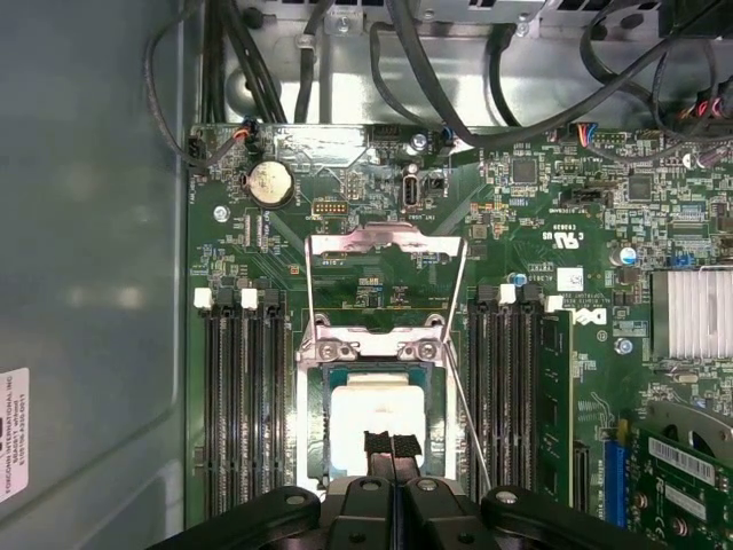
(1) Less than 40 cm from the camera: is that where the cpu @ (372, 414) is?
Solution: yep
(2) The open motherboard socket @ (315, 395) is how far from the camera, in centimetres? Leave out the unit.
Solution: 21.5
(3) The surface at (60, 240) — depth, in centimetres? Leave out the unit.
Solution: 12.9
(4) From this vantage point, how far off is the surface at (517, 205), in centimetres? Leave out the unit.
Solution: 22.4
